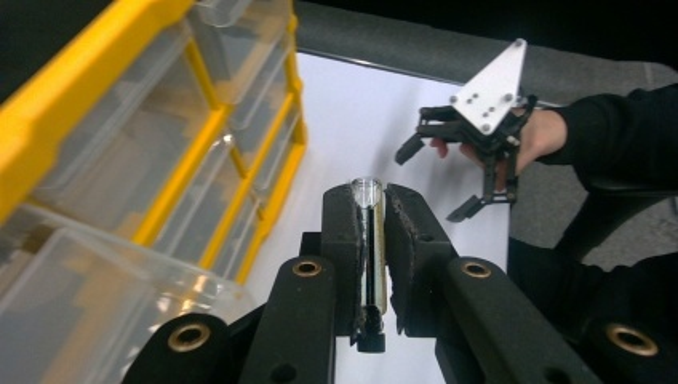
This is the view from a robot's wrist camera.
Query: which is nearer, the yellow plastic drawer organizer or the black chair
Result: yellow plastic drawer organizer
